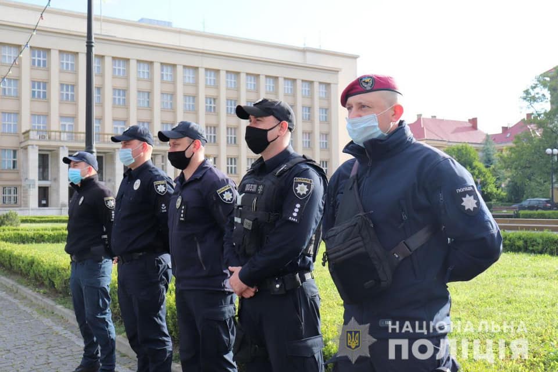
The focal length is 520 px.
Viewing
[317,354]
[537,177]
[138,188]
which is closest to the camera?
[317,354]

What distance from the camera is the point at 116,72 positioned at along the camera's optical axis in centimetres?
6006

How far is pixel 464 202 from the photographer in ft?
7.35

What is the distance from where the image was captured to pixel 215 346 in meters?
3.79

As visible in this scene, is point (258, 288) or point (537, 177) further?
point (537, 177)

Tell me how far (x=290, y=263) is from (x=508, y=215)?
3105 centimetres

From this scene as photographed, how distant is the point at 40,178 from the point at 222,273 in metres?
57.5

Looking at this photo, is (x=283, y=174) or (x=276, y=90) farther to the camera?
(x=276, y=90)

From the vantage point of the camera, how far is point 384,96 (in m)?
2.60

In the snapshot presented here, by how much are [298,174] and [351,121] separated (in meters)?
0.69

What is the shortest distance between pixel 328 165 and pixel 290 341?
72.0 m

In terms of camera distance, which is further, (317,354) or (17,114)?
(17,114)

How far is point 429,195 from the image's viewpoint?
237 centimetres

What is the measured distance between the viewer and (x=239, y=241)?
10.9ft

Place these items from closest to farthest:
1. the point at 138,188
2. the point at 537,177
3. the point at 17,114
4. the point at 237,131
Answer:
the point at 138,188
the point at 537,177
the point at 17,114
the point at 237,131

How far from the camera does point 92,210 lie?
5.50m

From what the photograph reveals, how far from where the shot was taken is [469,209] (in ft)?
7.32

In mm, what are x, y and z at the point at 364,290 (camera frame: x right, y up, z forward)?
(387, -477, 2346)

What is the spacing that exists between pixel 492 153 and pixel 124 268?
65.9 meters

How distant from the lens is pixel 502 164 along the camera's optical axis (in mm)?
45219

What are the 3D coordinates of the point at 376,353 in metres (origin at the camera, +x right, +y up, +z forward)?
(0.45, -0.76, 2.35)

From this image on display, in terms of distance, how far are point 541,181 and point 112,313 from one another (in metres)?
44.8

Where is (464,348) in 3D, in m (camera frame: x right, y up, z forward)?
(1.55, -1.36, 4.34)
